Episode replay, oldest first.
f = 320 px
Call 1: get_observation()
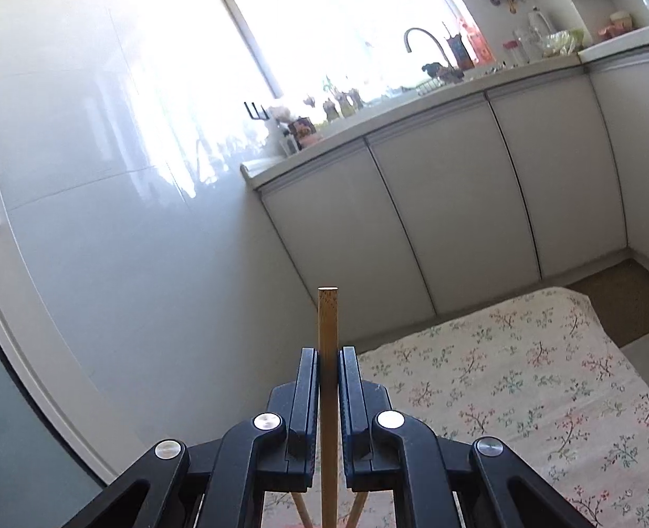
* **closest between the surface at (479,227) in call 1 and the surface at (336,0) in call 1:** The surface at (479,227) in call 1.
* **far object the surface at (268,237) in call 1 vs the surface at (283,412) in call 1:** The surface at (268,237) in call 1.
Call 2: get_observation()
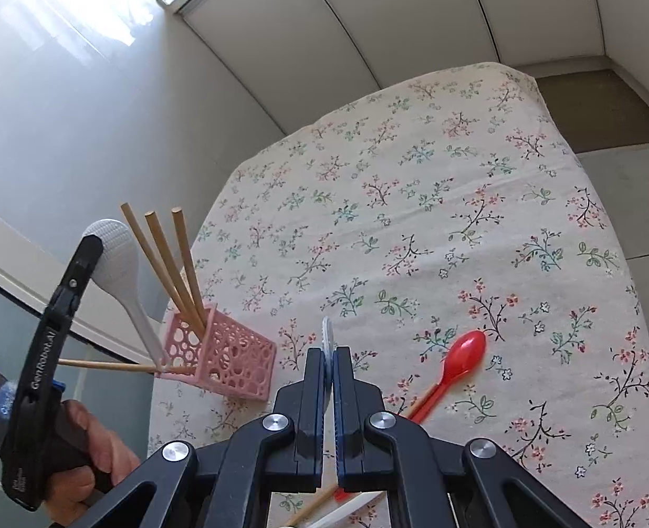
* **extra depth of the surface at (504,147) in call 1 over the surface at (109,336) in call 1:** 15 inches.
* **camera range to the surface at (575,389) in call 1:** 12 inches.
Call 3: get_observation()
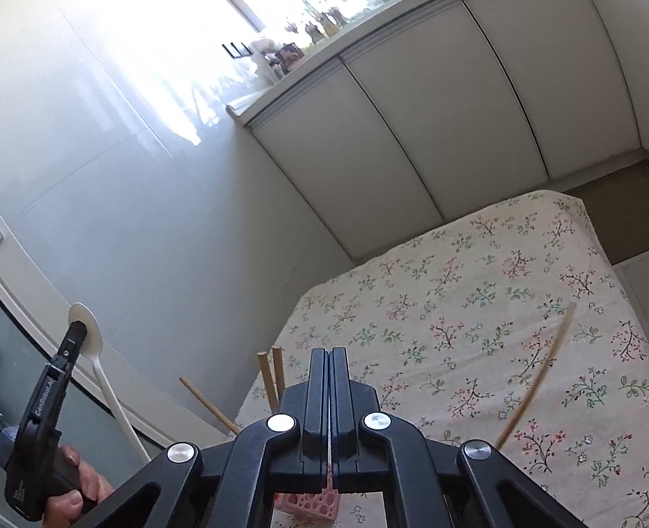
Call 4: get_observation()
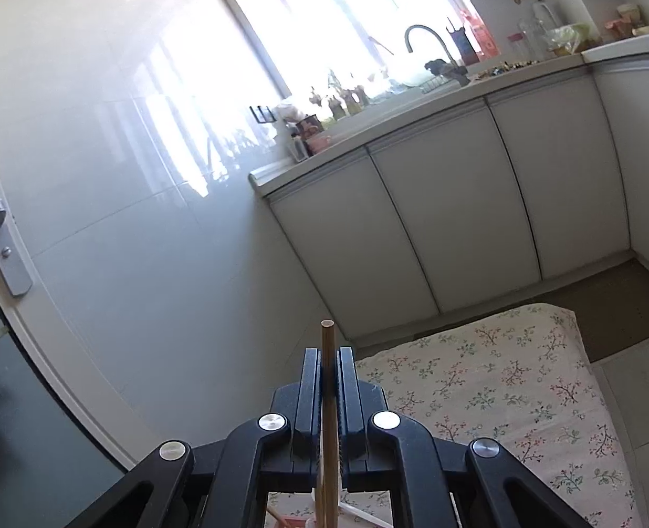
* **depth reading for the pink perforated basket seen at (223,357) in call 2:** 11 inches.
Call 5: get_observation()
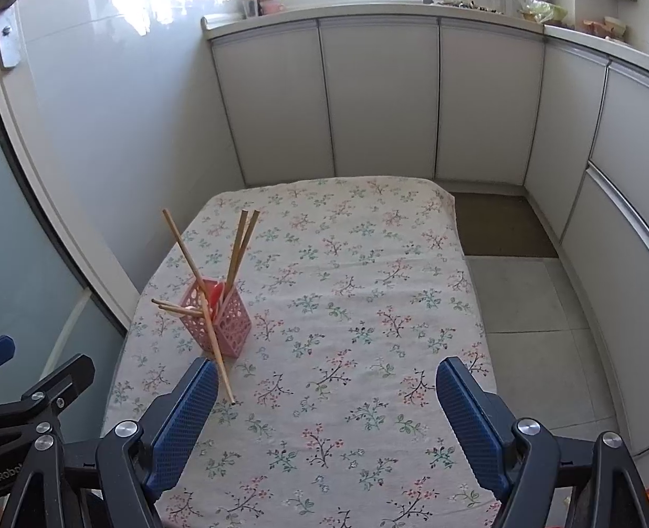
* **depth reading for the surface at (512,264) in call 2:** 10 inches.
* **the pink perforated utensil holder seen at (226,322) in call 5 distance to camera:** 17 inches.
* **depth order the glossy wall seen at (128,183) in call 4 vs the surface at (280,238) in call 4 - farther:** The surface at (280,238) in call 4.
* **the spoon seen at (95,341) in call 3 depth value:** 9 inches.
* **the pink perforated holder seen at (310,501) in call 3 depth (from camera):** 11 inches.
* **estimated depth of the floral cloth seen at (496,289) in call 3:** 16 inches.
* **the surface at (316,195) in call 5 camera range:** 30 inches.
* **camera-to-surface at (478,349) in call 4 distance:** 22 inches.
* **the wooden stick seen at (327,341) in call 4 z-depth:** 5 inches.
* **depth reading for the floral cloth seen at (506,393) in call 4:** 17 inches.
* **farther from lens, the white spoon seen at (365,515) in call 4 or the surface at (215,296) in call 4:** The surface at (215,296) in call 4.
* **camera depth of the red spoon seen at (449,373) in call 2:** 9 inches.
